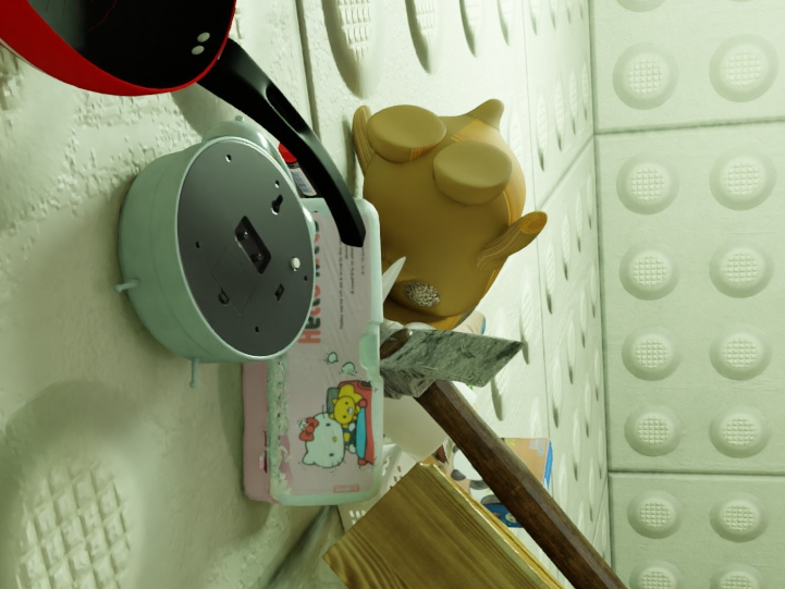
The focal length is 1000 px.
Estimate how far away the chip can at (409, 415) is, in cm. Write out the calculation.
Opposite edges: (473, 312), (419, 461)
True size across the view ≈ 15.4 cm
Apparent size = sqrt((473 - 419)^2 + (461 - 312)^2) = 158 px
Depth = focal length * true size / apparent size = 1000 * 15.4 / 158 = 97.5 cm
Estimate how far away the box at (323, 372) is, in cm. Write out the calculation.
Opposite edges: (313, 198), (311, 506)
True size across the view ≈ 20.5 cm
Apparent size = sqrt((313 - 311)^2 + (506 - 198)^2) = 308 px
Depth = focal length * true size / apparent size = 1000 * 20.5 / 308 = 66.6 cm
